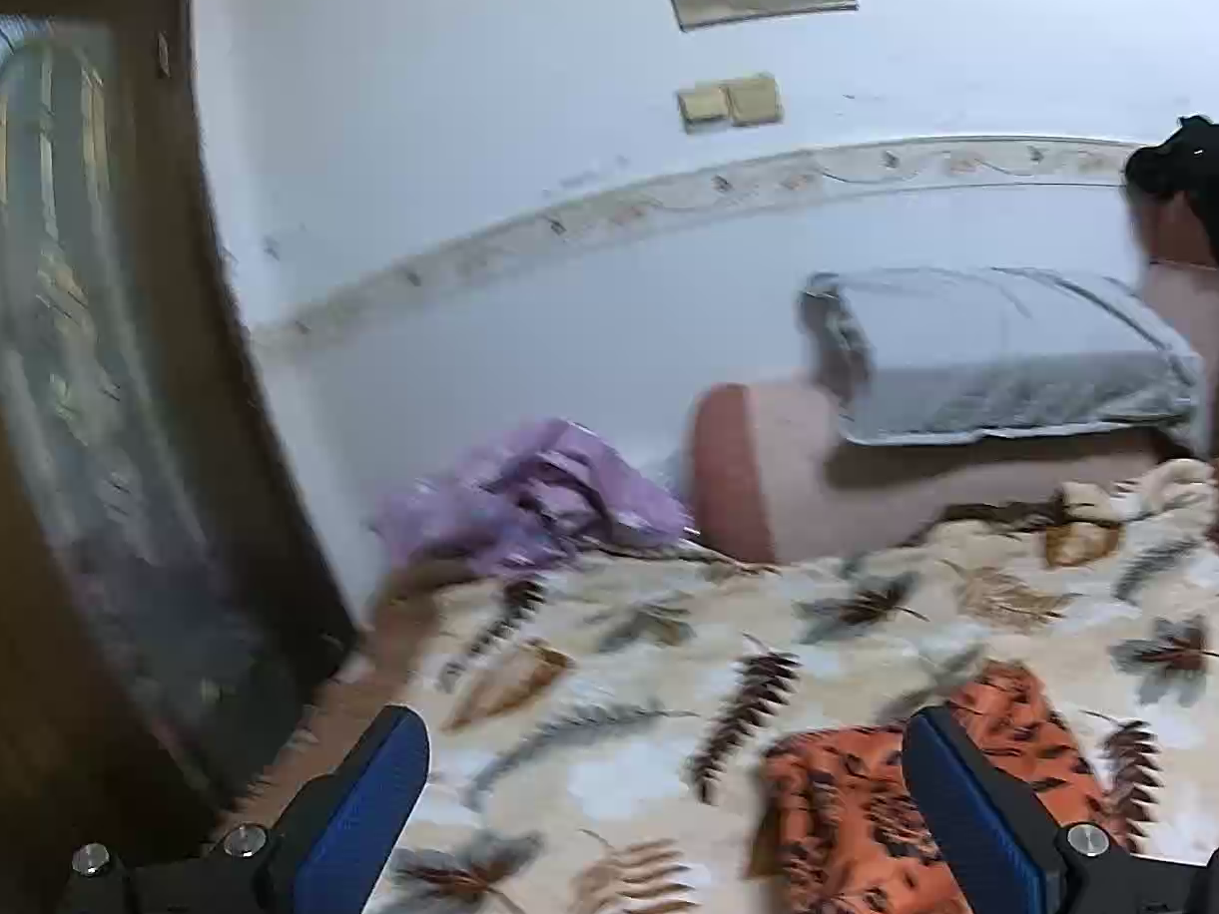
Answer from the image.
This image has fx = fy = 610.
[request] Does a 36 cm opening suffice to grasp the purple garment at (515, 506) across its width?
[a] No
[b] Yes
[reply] b
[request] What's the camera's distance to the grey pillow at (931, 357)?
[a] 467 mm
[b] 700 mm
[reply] b
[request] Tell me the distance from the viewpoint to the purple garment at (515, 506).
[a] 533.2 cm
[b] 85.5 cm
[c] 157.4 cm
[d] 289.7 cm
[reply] b
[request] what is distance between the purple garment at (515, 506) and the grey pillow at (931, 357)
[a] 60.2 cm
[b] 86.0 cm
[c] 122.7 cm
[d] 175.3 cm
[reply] a
